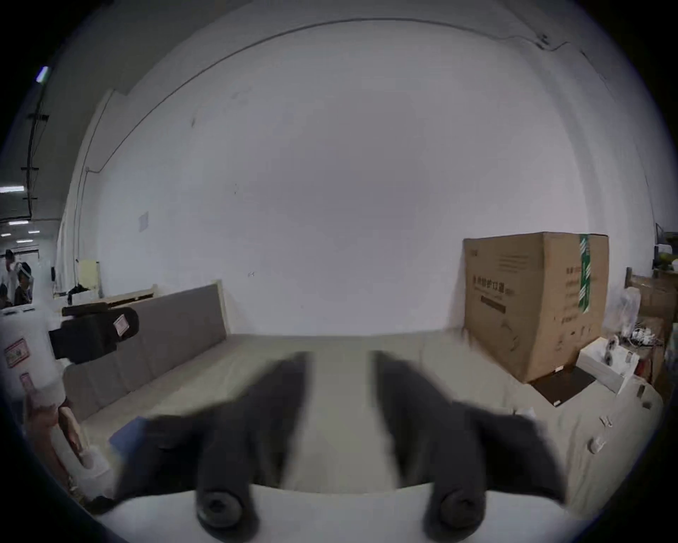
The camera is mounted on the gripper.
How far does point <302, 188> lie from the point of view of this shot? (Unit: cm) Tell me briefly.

Estimated at 107.1 centimetres.

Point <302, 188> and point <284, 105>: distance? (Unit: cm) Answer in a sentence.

My estimate is 67.7 centimetres.

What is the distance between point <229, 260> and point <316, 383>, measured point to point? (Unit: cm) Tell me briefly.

96.1 centimetres

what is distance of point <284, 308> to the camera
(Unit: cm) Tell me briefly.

Approximately 116.2 centimetres.

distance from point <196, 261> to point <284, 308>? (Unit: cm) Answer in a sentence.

That's roughly 79.5 centimetres.

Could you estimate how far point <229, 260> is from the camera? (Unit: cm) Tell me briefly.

119.5 centimetres or so.

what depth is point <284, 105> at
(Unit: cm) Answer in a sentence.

The camera is 102.6 centimetres from point <284, 105>.

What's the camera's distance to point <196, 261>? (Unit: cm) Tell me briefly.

Around 124.6 centimetres.

